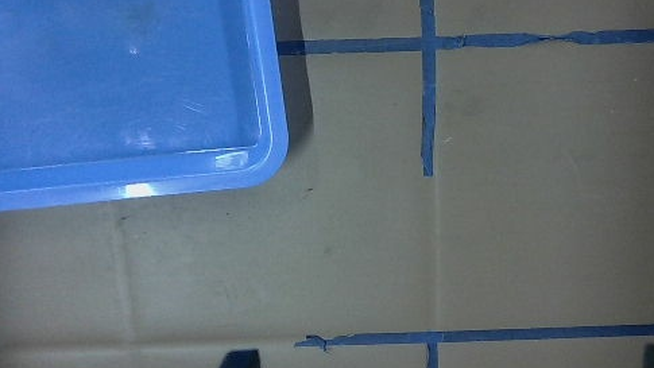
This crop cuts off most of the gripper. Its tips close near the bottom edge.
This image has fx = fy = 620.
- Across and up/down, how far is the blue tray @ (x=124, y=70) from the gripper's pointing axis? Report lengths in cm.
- Go 21.9cm left and 7.7cm up.
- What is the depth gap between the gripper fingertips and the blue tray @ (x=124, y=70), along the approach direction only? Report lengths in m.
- Around 0.312m to go.
